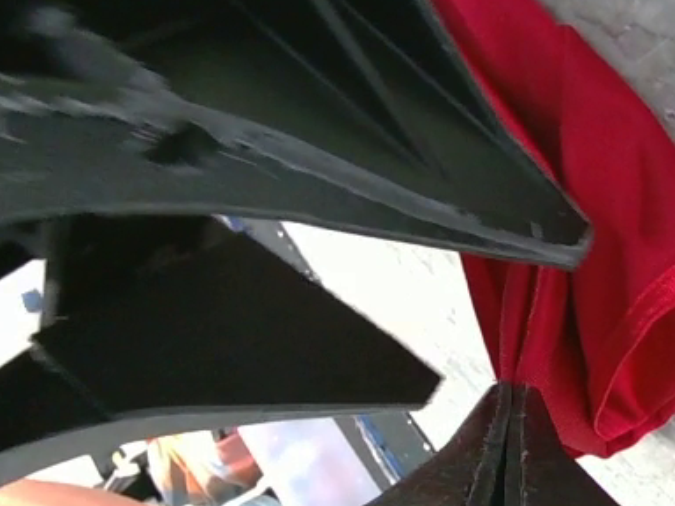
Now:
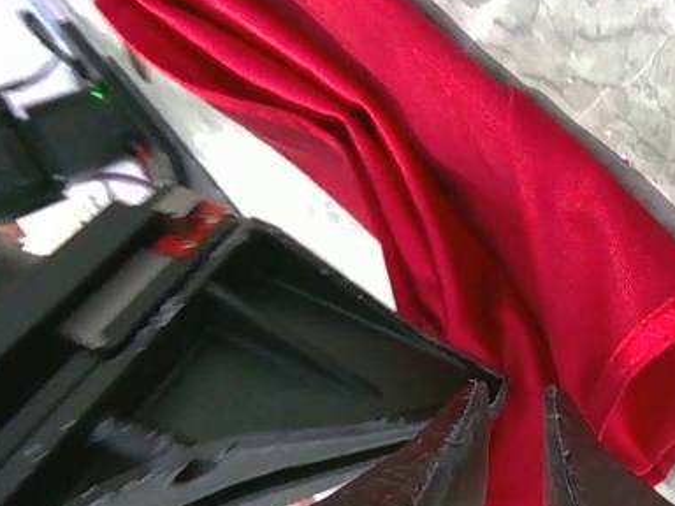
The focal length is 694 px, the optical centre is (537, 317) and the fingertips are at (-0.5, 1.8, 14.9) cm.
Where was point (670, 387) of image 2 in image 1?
out of view
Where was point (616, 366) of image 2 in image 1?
[632, 316]
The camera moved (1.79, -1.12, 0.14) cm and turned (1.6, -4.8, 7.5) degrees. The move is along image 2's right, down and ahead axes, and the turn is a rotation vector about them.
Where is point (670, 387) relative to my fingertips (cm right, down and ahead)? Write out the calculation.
Same point in image 1: out of view, so can't triangulate
Depth by eye ≈ 16.5 cm
Right of the camera = (x - centre x) · depth / focal length = (670 - 537) · 16.5 / 694 = 3.2 cm
Down from the camera = (y - centre y) · depth / focal length = (387 - 317) · 16.5 / 694 = 1.7 cm
From the fingertips = (right, down, depth) - fingertips = (3.2, 1.7, 16.5) - (-0.5, 1.8, 14.9) = (3.7, -0.1, 1.6) cm
Between the fingers? maybe
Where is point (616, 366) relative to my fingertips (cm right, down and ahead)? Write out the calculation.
Same point in image 1: (632, 316)
Lens distortion: small
Corrected for the turn = (632, 316) rotated by (-1.6, 4.8, -7.5) degrees = (692, 319)
Disparity in x = 692 - 616 = 76 px
Pixels from centre = 692 - 537 = 155 px
Depth = (focal length · move right - pixels from centre · move ahead) / disparity = (694 · 1.79 - 155 · 0.14) / 76 = (1242.26 - 21.7) / 76 = 1220.56 / 76 = 16.1 cm
Right of the camera = (x - centre x) · depth / focal length = (616 - 537) · 16.1 / 694 = 1.8 cm
Down from the camera = (y - centre y) · depth / focal length = (366 - 317) · 16.1 / 694 = 1.1 cm
From the fingertips = (right, down, depth) - fingertips = (1.8, 1.1, 16.1) - (-0.5, 1.8, 14.9) = (2.3, -0.7, 1.2) cm
Between the fingers? maybe
